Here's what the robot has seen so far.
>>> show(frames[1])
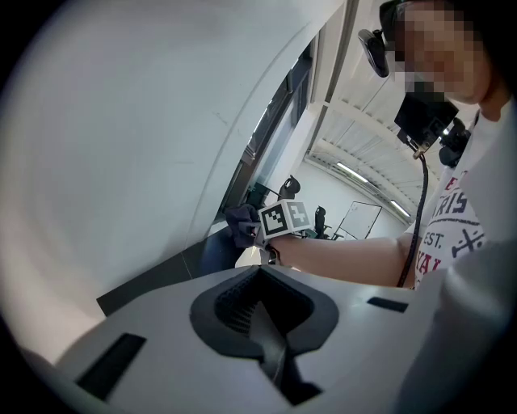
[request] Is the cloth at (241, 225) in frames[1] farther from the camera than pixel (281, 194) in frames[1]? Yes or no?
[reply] No.
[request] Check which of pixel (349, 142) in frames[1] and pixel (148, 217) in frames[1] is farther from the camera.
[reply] Of pixel (349, 142) in frames[1] and pixel (148, 217) in frames[1], the more remote from the camera is pixel (349, 142) in frames[1].
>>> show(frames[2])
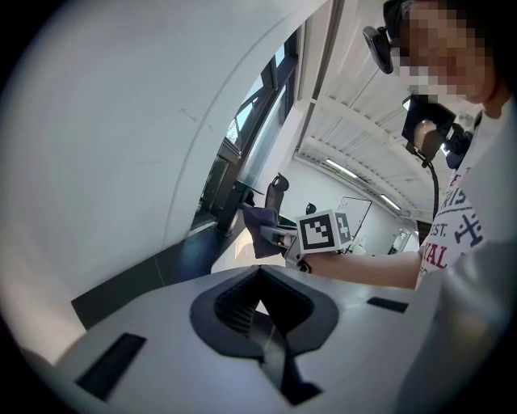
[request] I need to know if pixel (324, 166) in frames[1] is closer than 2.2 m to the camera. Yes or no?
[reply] No.
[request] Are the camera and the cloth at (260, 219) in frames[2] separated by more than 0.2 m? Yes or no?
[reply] Yes.
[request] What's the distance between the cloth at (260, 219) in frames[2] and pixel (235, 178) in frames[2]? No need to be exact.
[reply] Going straight from the cloth at (260, 219) in frames[2] to pixel (235, 178) in frames[2] covers 0.9 m.
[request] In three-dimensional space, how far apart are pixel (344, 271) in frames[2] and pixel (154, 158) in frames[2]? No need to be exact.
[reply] Measured in 3D, the distance from pixel (344, 271) in frames[2] to pixel (154, 158) in frames[2] is 0.4 m.
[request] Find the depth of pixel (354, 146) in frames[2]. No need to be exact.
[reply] Pixel (354, 146) in frames[2] has a depth from the camera of 2.5 m.
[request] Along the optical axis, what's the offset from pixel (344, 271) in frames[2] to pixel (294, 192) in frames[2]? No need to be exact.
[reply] With pixel (344, 271) in frames[2] set to zero depth, pixel (294, 192) in frames[2] sits at 4.5 m.
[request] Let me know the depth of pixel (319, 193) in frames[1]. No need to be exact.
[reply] Measured from the camera, pixel (319, 193) in frames[1] is 4.4 m away.
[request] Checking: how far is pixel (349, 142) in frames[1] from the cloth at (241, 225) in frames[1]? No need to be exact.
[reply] In the real scene, pixel (349, 142) in frames[1] and the cloth at (241, 225) in frames[1] are separated by 3.7 m, point to point.
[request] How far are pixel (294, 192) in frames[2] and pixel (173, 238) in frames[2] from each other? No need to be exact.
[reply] A string stretched from pixel (294, 192) in frames[2] to pixel (173, 238) in frames[2] would measure 4.7 m.
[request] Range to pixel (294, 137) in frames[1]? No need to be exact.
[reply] Pixel (294, 137) in frames[1] sits 1.8 m from the camera.
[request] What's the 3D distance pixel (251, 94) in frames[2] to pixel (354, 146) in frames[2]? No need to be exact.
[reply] Taking depth into account, pixel (251, 94) in frames[2] and pixel (354, 146) in frames[2] are 3.1 m apart.
